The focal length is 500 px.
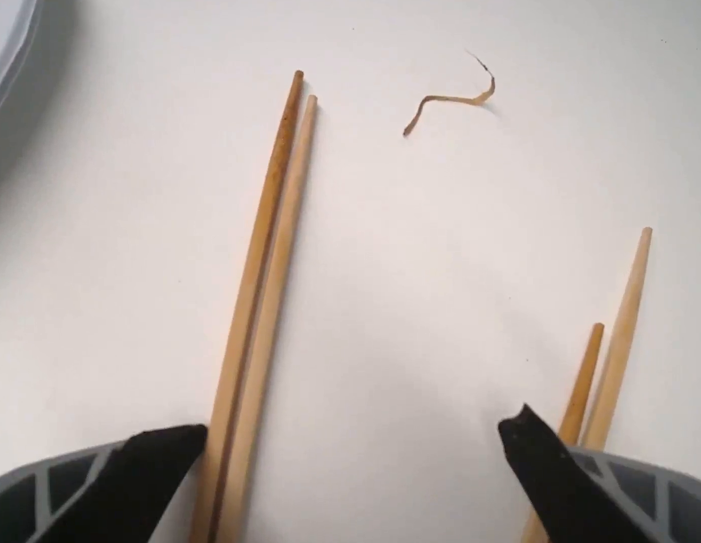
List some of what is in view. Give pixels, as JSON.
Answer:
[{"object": "stray noodle strand", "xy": [449, 102]}]

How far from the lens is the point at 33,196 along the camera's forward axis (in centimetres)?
14.1

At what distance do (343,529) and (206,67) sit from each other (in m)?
0.159

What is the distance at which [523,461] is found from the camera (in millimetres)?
98

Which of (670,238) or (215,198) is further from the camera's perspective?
(670,238)

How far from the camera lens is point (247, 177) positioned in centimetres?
16.0

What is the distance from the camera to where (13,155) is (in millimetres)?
145

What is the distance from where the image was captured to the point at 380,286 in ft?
0.503

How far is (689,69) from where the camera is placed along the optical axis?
0.254 metres

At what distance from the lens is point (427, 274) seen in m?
0.159

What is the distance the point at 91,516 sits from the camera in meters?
0.072

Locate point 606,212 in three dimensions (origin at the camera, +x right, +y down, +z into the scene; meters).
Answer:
(0.101, -0.024, 0.189)

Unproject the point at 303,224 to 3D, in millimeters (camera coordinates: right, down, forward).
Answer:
(-15, -16, 157)

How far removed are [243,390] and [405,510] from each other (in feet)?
0.178

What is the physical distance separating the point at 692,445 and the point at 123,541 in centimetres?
17.5

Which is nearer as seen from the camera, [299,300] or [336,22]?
[299,300]

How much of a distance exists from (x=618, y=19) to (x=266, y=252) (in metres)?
0.245

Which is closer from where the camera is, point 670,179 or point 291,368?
point 291,368
